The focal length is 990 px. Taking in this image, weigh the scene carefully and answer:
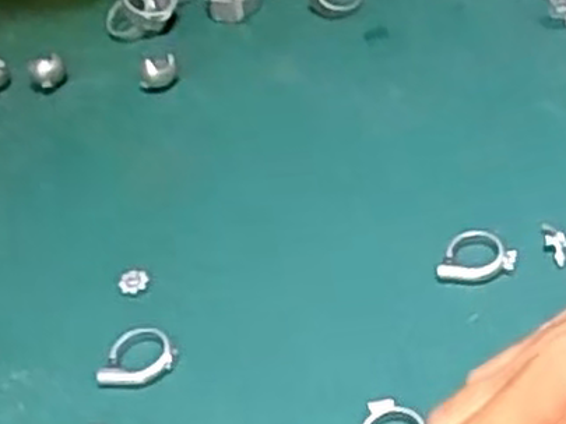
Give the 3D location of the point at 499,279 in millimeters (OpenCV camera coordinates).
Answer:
(80, 25, 361)

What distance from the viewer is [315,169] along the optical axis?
43.2 centimetres

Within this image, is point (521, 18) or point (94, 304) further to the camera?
point (521, 18)

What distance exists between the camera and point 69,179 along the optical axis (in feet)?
1.48

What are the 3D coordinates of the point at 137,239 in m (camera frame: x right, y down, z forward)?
(-0.057, 0.010, 0.415)

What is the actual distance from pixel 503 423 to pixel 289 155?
21.0 centimetres

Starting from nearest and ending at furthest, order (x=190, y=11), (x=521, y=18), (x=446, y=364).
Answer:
(x=446, y=364) → (x=521, y=18) → (x=190, y=11)

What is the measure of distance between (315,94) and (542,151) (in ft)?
0.38

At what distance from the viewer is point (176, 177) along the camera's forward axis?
1.457 ft

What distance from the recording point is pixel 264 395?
1.157 feet

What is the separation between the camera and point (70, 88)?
50.2 cm

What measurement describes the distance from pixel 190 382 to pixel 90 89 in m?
0.19

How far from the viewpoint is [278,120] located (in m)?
0.46

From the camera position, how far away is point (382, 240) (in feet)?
1.29

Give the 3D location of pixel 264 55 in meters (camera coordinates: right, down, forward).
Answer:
(-0.008, -0.079, 0.498)

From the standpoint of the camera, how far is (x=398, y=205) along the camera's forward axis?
40.2 cm

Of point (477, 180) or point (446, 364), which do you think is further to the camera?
point (477, 180)

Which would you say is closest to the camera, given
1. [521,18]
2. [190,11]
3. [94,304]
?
[94,304]

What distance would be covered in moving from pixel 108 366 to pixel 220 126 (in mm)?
139

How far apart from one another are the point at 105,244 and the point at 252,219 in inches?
2.35

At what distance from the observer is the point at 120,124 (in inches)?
18.84

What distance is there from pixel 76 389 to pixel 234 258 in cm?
7.7

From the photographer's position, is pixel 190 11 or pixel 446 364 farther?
pixel 190 11
